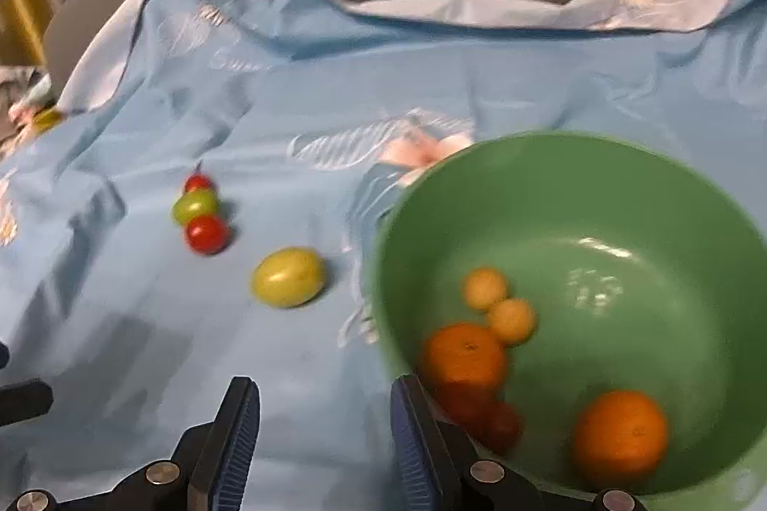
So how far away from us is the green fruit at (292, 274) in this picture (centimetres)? 26.5
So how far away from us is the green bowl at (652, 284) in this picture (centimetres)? 21.7
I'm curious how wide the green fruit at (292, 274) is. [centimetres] 4.6
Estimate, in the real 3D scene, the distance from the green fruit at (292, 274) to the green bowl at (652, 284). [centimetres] 22.0
